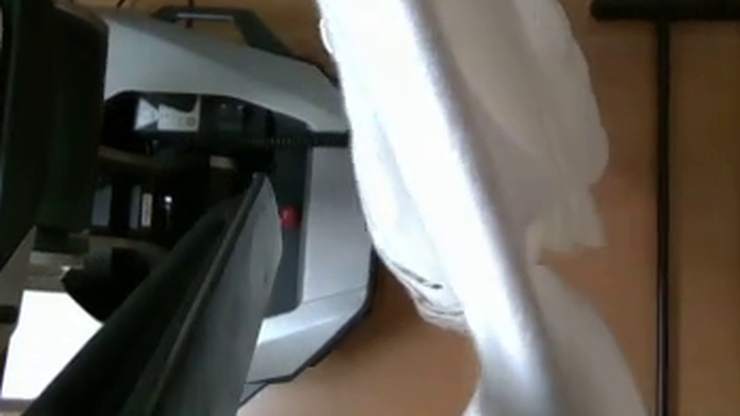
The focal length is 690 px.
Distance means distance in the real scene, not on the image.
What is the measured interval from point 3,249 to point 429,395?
92.6 centimetres

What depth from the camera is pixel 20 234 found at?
0.42m

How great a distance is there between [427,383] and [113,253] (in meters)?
0.56

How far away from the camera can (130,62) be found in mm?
1055

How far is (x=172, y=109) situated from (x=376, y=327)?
0.50m

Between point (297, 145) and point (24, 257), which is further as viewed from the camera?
point (297, 145)

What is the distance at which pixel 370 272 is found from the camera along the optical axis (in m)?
1.02

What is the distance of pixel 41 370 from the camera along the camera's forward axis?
3.344ft

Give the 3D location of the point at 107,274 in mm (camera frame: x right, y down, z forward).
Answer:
(-379, 100, 1068)

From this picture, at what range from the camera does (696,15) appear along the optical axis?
46.20 inches

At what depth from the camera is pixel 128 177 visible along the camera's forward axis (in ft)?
3.44

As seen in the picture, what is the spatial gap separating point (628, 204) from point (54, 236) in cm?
95.8

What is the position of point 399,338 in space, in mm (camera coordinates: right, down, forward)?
(59, 238, 1236)

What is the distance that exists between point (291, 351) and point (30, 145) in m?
0.66

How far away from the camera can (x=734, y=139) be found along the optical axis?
1.15 meters

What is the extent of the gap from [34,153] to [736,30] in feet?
3.85

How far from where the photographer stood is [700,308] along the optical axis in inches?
44.58

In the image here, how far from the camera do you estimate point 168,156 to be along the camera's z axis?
1118mm

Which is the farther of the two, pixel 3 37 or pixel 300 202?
pixel 300 202

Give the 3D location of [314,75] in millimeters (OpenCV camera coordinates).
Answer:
(-73, -191, 1024)
